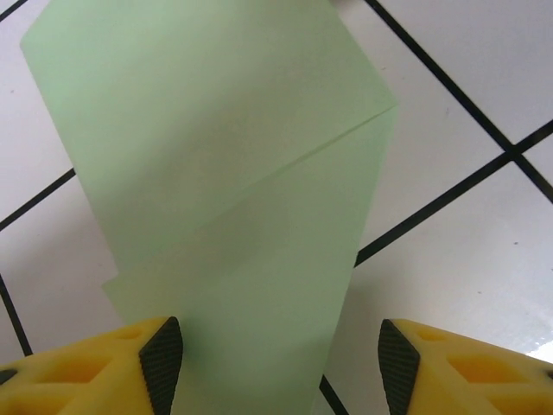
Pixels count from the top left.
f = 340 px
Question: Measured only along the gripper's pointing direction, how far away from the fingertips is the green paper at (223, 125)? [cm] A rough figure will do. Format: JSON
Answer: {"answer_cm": 7}

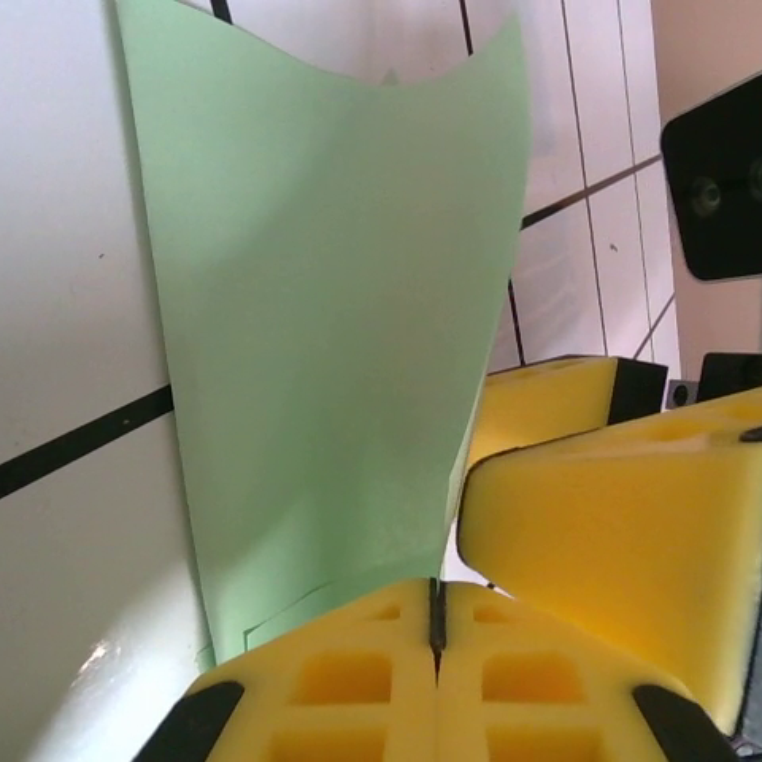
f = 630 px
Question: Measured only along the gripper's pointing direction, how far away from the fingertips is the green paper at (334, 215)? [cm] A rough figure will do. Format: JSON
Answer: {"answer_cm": 7}

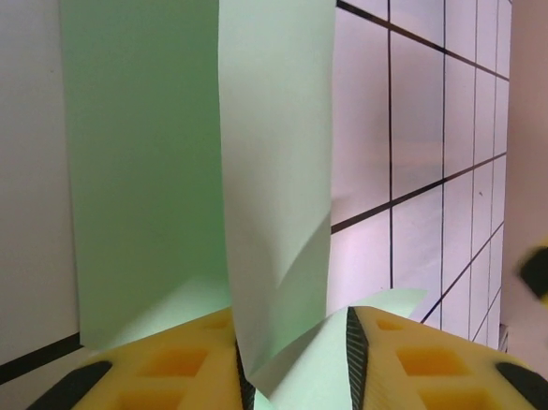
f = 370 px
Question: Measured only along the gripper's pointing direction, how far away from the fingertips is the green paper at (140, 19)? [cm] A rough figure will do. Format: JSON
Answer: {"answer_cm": 3}

